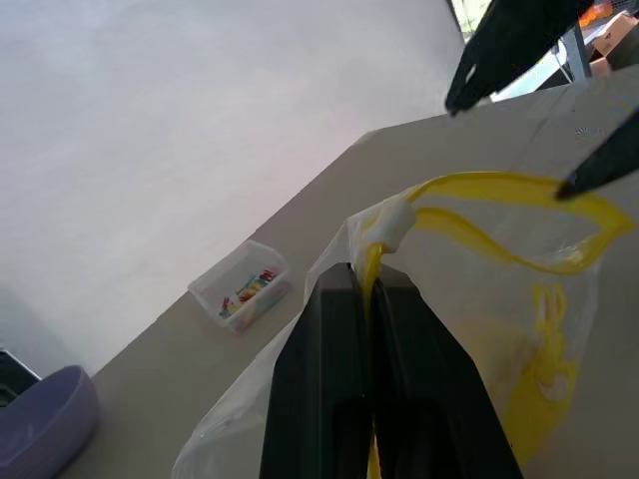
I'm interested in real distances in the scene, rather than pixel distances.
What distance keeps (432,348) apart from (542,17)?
0.315 ft

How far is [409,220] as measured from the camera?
0.11 metres

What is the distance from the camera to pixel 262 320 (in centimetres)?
43.5

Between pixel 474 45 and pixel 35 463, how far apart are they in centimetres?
50.4

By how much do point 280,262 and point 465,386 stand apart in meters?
0.45

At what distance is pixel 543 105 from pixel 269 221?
0.43 meters

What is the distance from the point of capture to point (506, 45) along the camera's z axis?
0.346 ft

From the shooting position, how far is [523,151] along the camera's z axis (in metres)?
0.43

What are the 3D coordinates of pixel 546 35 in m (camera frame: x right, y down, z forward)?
(0.061, -0.056, 0.105)

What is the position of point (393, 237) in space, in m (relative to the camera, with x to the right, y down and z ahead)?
(0.017, -0.001, 0.093)

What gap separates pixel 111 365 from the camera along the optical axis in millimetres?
548

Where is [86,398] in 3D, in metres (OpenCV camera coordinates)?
(-0.249, 0.166, 0.419)

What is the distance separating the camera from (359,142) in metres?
0.78

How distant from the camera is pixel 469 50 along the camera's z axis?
111mm

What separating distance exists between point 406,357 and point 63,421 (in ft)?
1.52

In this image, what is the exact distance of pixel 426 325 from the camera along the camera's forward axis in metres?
0.07

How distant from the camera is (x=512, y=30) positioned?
0.10 m
